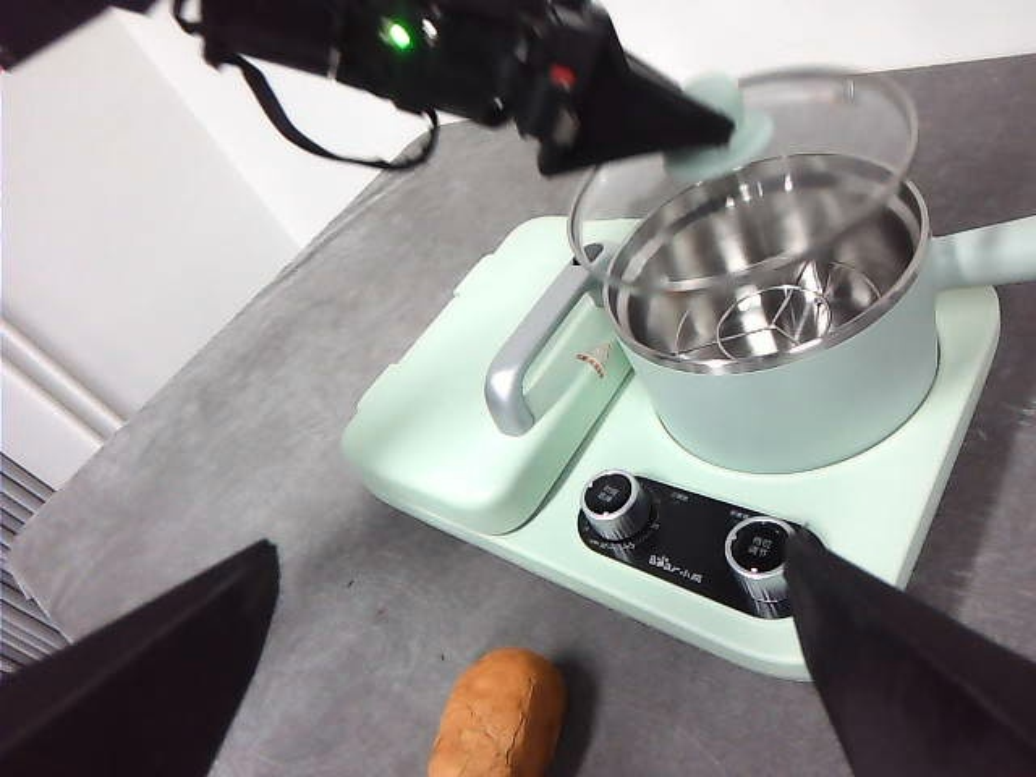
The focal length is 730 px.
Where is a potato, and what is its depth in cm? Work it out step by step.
Position in the image: (505, 704)
Opposite edges: (446, 705), (558, 733)
Span in the image = sqrt((558 - 446)^2 + (733 - 705)^2) = 115 px
Real span ≈ 6.0 cm
Depth = focal length * real span / span in the image = 730 * 6.0 / 115 = 38.1 cm
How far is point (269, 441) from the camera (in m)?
0.71
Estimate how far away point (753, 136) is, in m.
0.34
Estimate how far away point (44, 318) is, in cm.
138.8
